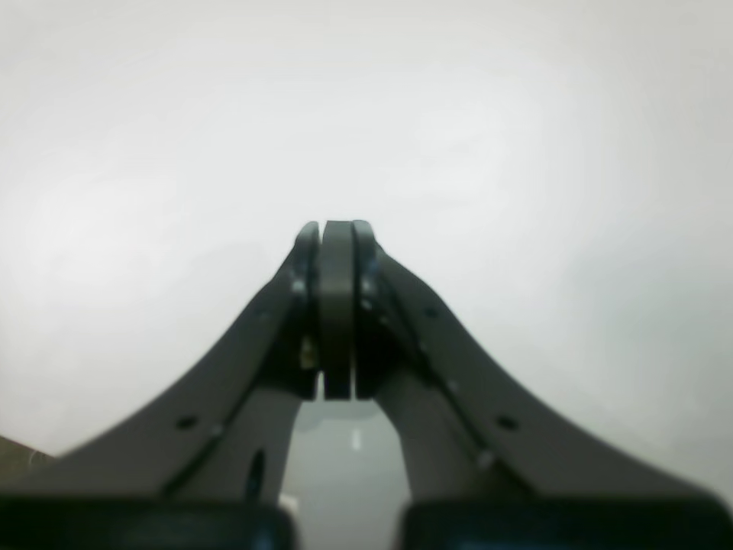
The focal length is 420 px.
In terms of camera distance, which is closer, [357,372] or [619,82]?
[357,372]

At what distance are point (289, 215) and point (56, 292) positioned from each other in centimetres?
13.1

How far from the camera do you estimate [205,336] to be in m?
0.201

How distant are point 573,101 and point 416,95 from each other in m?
0.061

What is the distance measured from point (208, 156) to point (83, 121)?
0.225 ft

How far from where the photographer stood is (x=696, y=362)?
16.1 cm

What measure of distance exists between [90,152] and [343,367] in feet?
0.616

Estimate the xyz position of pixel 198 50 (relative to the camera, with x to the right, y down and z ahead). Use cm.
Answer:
(-7.4, -10.0, 18.7)

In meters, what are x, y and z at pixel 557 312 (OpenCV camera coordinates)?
(0.078, 0.015, 0.170)

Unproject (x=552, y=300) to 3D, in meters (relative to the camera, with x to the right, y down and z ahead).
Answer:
(0.076, 0.010, 0.170)

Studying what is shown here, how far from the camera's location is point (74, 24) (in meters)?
0.198

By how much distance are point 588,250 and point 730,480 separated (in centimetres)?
10.9

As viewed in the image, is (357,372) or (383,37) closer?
(357,372)

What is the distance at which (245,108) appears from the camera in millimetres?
185

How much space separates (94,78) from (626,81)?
0.763 feet

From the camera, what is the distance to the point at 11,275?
0.218 m

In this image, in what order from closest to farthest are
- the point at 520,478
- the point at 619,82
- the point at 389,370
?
the point at 520,478 → the point at 389,370 → the point at 619,82

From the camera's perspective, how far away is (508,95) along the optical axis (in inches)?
6.51

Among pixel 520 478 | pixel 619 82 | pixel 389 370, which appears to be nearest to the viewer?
pixel 520 478

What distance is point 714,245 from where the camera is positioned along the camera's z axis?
0.156m

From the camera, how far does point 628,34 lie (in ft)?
0.510

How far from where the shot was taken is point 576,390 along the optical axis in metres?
0.171
